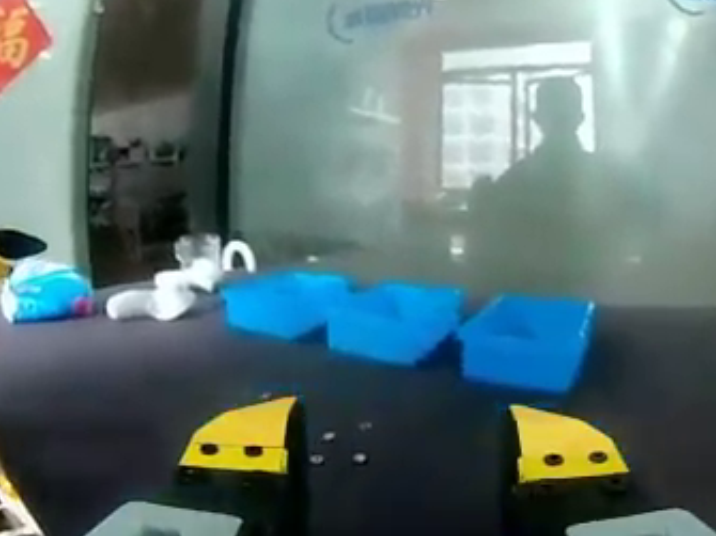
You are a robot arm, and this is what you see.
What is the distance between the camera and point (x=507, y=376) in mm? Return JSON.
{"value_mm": 404}
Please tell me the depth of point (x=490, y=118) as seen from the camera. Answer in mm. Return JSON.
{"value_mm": 704}
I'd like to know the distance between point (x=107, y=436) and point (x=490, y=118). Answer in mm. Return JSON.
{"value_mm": 697}
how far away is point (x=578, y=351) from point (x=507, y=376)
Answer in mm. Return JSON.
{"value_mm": 72}
